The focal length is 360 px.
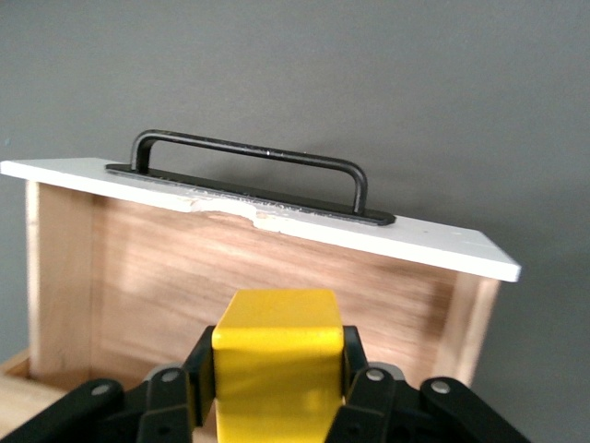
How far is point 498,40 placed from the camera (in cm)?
30.6

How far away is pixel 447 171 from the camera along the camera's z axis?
1.120 ft

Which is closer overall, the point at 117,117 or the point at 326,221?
the point at 326,221

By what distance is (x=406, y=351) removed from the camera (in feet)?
0.878

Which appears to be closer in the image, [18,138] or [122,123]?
[122,123]

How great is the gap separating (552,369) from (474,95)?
290 millimetres

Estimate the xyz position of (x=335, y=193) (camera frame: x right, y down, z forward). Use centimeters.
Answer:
(3.9, -3.0, 36.9)

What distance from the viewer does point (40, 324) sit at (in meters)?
0.278

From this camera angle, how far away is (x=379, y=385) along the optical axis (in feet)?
0.360

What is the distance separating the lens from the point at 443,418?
98 mm

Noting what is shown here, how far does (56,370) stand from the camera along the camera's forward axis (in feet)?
0.993

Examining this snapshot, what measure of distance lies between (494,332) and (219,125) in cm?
36.1

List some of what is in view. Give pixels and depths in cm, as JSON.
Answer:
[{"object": "block", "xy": [277, 356], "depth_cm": 13.4}, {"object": "panel", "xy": [442, 245], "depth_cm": 19.3}]

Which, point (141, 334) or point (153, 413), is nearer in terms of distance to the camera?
point (153, 413)

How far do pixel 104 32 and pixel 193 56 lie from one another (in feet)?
0.346

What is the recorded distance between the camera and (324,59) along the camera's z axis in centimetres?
34.0

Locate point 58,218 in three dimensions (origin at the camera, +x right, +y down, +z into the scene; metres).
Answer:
(-0.182, -0.004, 0.269)

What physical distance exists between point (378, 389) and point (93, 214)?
28.0 centimetres
